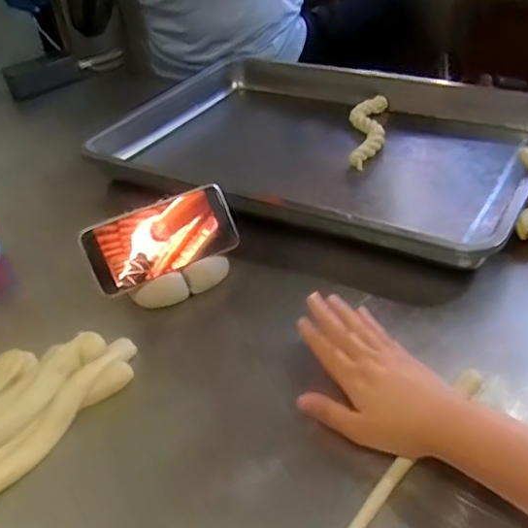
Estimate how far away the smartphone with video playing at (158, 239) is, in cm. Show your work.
Endpoints: (90, 265), (230, 212)
True size ≈ 15.9 cm
Apparent size = √((230 - 90)² + (265 - 212)²) = 150 px
Focal length ≈ 610 px
Depth = focal length × true size / apparent size = 610 × 15.9 / 150 = 64.7 cm
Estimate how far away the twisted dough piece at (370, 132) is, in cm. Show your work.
Endpoints: (369, 98), (362, 170)
True size ≈ 10.6 cm
Apparent size = √((369 - 362)² + (170 - 98)²) = 72 px
Depth = focal length × true size / apparent size = 610 × 10.6 / 72 = 89.8 cm
